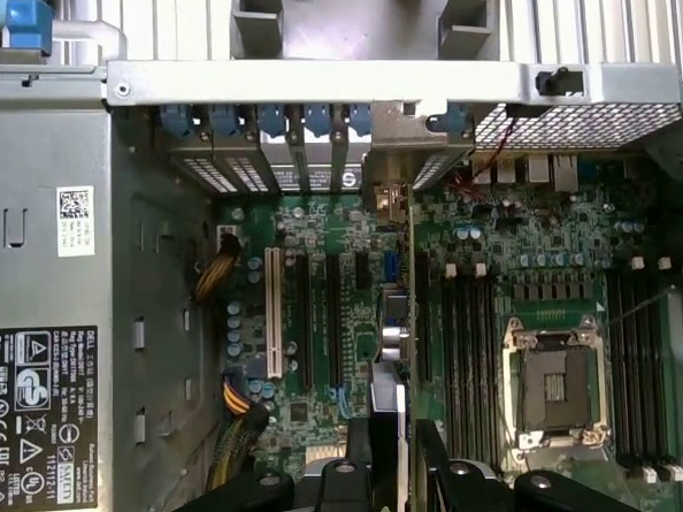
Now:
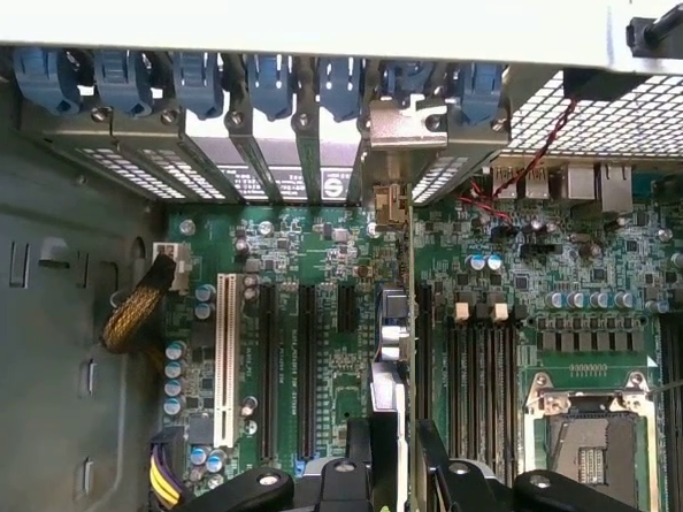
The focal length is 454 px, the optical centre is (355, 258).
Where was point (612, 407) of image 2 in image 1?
[569, 342]
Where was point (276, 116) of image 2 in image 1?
[322, 134]
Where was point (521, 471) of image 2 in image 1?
[500, 392]
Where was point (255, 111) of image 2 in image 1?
[306, 130]
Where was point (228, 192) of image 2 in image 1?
[272, 186]
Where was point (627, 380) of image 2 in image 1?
[580, 321]
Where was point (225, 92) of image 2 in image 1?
[287, 118]
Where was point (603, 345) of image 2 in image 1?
[561, 295]
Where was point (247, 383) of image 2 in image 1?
[289, 332]
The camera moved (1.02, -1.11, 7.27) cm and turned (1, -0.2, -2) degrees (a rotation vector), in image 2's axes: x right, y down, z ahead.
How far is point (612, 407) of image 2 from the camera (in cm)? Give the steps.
In image 1: (569, 342)
Lens distortion: small
Corrected for the turn = (569, 342) rotated by (-1, 0.2, 2) degrees = (568, 358)
Disparity in y = 358 - 407 = -49 px
Pixels from centre = 358 - 258 = 100 px
Depth = (focal length * move down - pixels from centre * move ahead) / disparity = (454 * (-1.11) - 100 * 7.27) / (-49) = (-503.94 - 727) / (-49) = -1230.94 / (-49) = 25.1 cm
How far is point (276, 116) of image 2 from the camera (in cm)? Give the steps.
In image 1: (322, 134)
Lens distortion: small
Corrected for the turn = (322, 134) rotated by (-1, 0.2, 2) degrees = (328, 141)
Disparity in x = 328 - 276 = 52 px
Pixels from centre = 328 - 355 = -27 px
Depth = (focal length * move right - pixels from centre * move ahead) / disparity = (454 * 1.02 - (-27) * 7.27) / 52 = (463.08 - (-196.29)) / 52 = 659.37 / 52 = 12.7 cm
